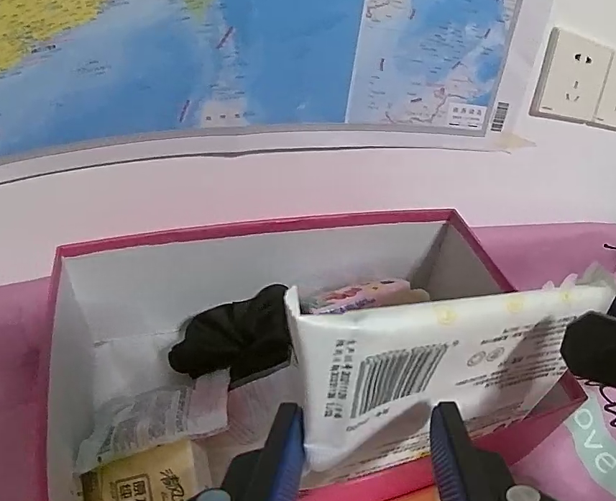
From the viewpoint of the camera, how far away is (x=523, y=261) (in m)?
0.39

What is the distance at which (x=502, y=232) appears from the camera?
368mm

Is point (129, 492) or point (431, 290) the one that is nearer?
point (129, 492)

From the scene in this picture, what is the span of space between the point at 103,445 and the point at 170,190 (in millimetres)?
163

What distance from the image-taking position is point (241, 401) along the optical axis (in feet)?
0.69

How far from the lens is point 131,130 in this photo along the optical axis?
9.77 inches

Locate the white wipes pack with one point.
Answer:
(443,356)

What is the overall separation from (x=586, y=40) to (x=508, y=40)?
82 millimetres

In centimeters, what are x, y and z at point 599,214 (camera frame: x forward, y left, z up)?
(41.5, -32.1, 5.0)

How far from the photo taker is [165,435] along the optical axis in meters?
0.17

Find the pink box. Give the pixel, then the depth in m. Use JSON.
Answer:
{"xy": [58, 313], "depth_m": 0.201}

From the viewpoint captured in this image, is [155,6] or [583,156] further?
[583,156]

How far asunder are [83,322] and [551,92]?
1.257 ft

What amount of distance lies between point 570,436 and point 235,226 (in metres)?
0.26

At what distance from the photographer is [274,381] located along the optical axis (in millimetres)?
215

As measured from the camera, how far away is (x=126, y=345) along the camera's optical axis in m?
0.27

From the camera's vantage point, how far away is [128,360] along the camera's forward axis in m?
0.26

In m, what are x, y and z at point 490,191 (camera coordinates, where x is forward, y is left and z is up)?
(0.353, -0.154, 0.053)

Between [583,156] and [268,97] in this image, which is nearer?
[268,97]
